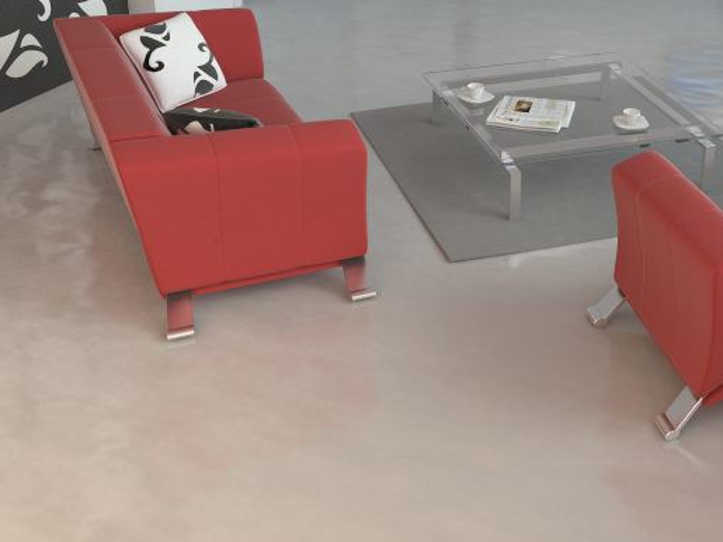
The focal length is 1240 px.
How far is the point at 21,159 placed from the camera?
6.18m

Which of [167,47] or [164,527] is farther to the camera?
[167,47]

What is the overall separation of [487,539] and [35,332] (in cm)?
200

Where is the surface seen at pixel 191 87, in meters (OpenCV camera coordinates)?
(-0.77, -0.83, 5.69)

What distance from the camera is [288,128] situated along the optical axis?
466 cm

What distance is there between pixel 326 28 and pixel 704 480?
4683 millimetres

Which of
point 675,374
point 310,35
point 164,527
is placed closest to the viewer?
point 164,527

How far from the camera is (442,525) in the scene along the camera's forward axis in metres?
3.76

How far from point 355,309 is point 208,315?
22.1 inches

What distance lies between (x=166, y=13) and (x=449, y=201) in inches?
63.4

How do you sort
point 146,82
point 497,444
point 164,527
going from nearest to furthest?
1. point 164,527
2. point 497,444
3. point 146,82

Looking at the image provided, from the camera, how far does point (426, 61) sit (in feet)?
23.8

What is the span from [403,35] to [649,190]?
375 centimetres

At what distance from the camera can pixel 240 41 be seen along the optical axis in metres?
5.95

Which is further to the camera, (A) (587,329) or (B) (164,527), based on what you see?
(A) (587,329)

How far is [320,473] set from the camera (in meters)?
4.00

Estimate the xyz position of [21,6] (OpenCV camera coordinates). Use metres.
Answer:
(-1.78, -1.40, 6.65)

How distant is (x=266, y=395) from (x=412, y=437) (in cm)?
56

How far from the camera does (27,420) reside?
4.31 meters

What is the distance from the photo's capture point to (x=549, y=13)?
8.01m

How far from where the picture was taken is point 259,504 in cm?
389

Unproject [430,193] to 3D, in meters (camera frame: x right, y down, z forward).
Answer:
(0.32, -0.36, 5.70)
